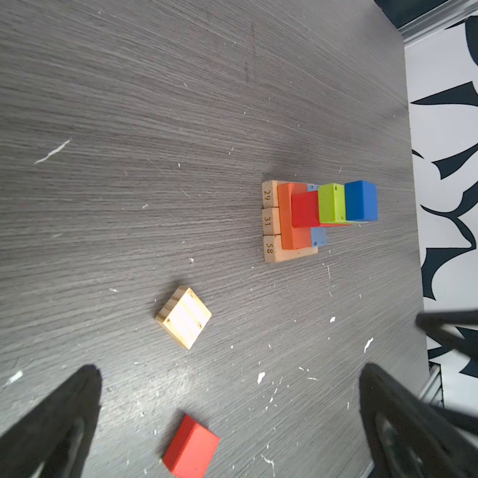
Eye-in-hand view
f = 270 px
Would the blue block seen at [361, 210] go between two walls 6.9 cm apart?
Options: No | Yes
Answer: Yes
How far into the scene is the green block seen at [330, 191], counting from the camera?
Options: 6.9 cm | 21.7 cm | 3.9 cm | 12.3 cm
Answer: 21.7 cm
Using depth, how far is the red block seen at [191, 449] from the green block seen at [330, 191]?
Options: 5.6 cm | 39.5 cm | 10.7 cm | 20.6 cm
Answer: 20.6 cm
